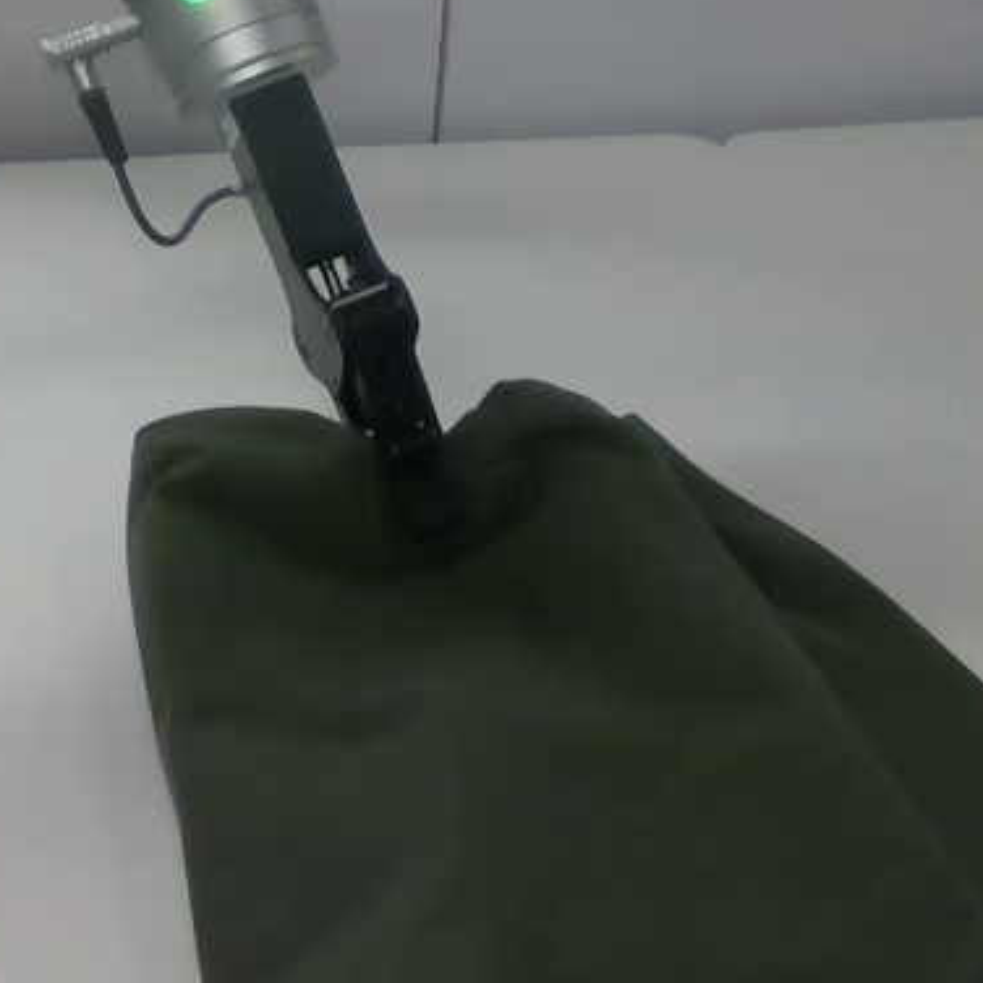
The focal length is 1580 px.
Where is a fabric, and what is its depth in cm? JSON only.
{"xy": [613, 733], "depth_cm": 45.4}
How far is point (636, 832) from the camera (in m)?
0.421
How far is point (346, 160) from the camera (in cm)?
88.3
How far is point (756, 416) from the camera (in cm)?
62.8
